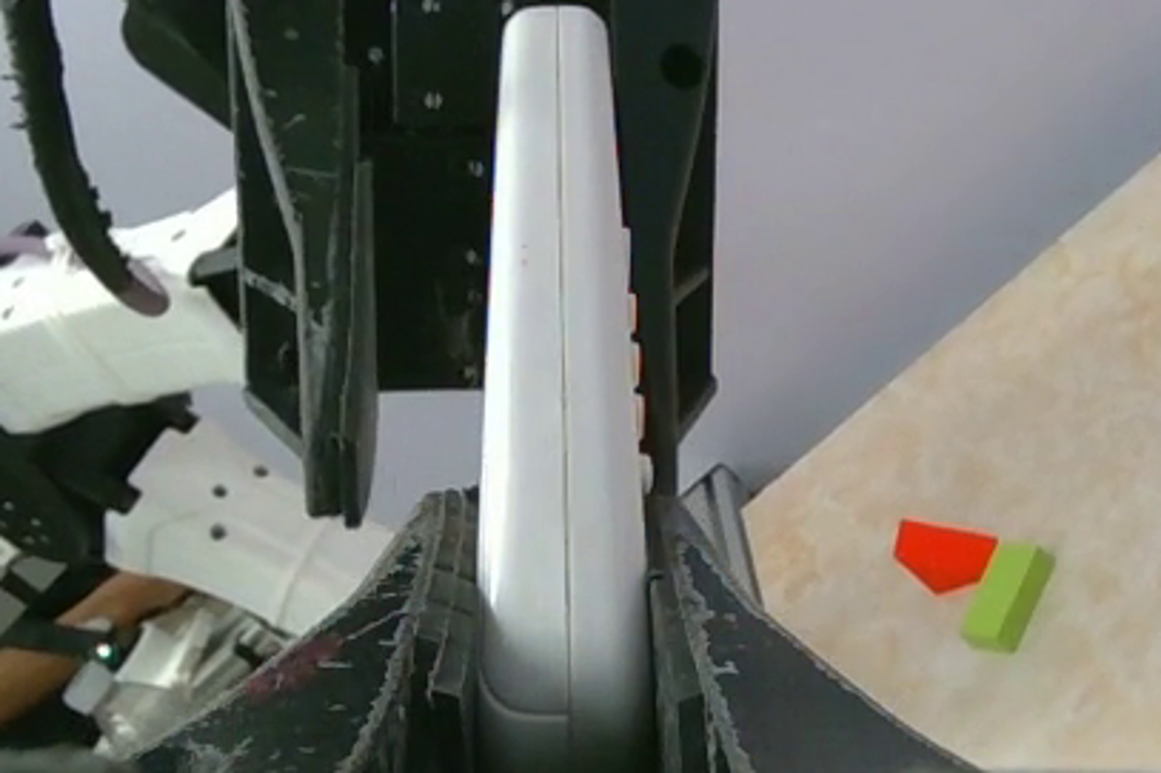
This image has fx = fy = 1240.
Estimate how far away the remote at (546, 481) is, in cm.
11.6
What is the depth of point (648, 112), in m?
0.208
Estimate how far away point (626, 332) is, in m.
0.135
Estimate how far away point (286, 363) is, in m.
0.224
